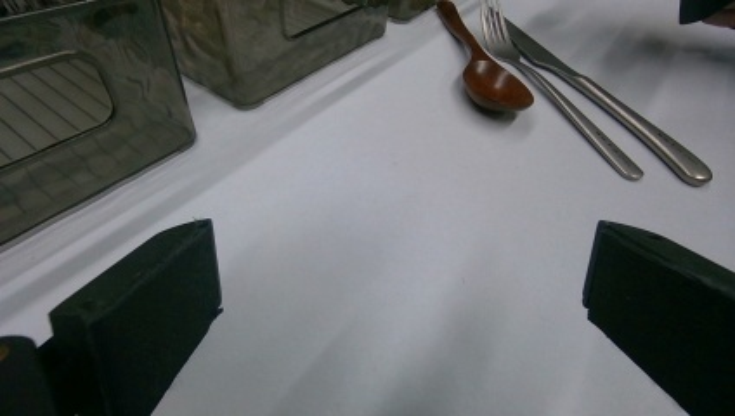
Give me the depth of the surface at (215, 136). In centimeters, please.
Around 20.6 centimeters.

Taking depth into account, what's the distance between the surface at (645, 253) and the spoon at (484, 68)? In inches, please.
Approximately 8.0 inches.

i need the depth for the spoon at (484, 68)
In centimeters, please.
Roughly 24.6 centimeters from the viewpoint.

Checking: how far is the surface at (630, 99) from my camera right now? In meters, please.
Maybe 0.270 meters.

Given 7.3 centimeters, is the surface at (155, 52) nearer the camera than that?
No

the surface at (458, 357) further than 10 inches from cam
No

